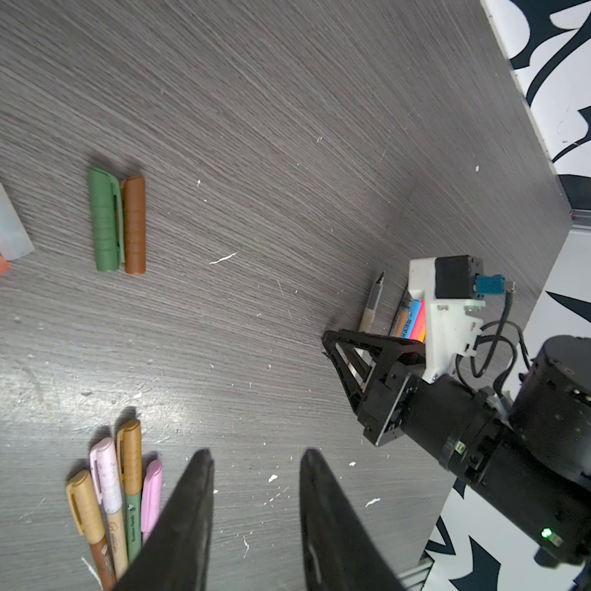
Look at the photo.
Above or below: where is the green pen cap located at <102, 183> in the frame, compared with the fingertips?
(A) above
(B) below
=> (A)
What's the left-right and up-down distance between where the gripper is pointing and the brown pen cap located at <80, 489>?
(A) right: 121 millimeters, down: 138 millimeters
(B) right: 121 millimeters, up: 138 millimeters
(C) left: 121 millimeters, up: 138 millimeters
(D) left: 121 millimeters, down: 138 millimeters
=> (D)
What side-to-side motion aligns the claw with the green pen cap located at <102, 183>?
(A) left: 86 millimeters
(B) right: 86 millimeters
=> (A)
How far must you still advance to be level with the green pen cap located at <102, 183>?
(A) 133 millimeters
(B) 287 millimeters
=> (A)
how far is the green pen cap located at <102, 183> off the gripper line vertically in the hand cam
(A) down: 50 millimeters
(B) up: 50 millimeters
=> (B)
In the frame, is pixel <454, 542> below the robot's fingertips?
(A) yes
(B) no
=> (A)
